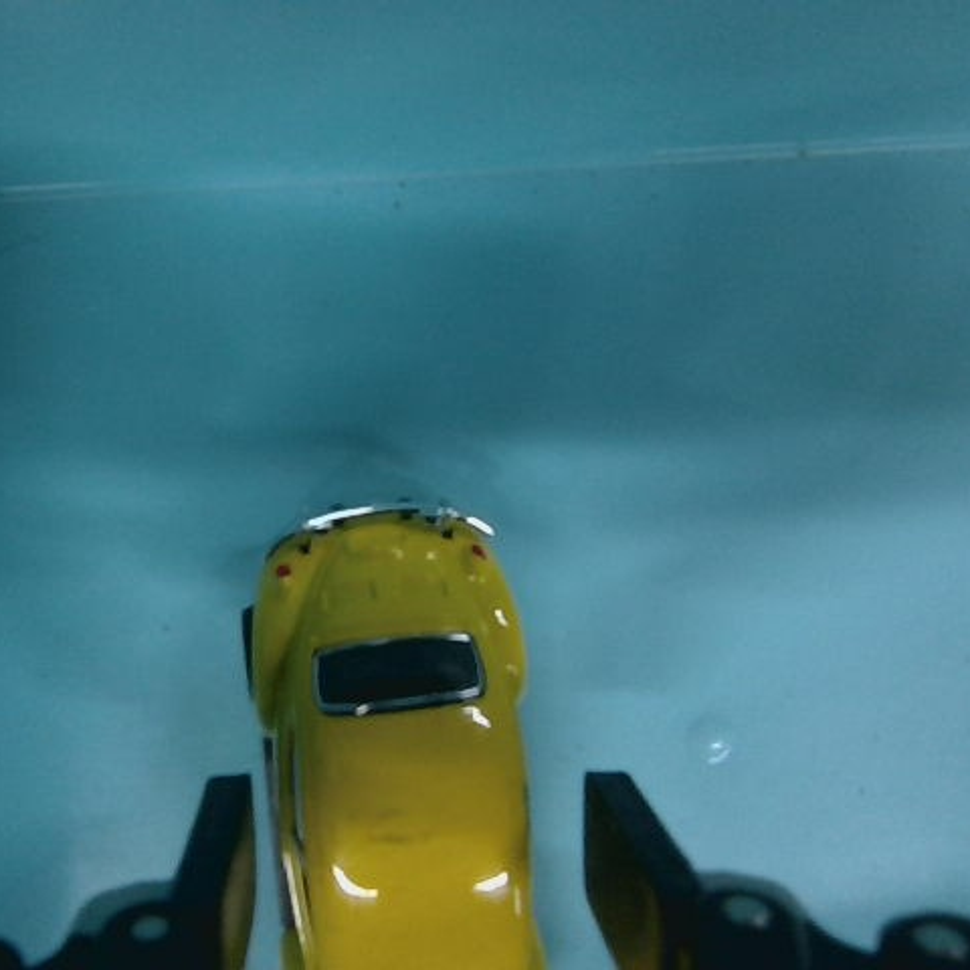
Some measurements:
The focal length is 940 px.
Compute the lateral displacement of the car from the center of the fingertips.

Left 0.5 cm.

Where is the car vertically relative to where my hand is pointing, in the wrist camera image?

Up 3.0 cm.

